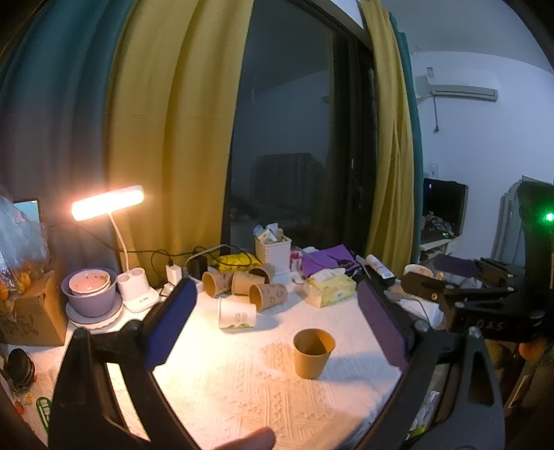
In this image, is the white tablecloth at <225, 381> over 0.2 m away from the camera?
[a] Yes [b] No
a
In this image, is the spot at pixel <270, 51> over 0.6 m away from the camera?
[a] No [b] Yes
b
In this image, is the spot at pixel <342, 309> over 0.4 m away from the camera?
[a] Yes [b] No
a
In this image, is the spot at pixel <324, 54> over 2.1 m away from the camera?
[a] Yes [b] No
b
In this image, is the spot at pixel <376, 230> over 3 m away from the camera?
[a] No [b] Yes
a
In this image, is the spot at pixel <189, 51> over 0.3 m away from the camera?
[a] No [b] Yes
b
